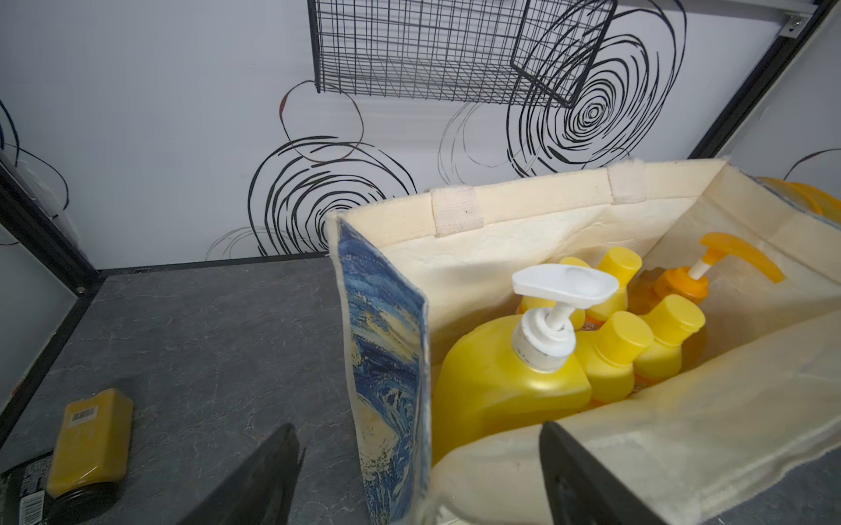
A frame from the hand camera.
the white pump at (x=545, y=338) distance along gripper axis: 77 mm
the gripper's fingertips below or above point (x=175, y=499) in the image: above
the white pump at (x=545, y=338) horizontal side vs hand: right
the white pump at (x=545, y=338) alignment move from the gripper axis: 77 mm to the right, 29 mm down
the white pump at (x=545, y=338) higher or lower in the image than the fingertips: higher
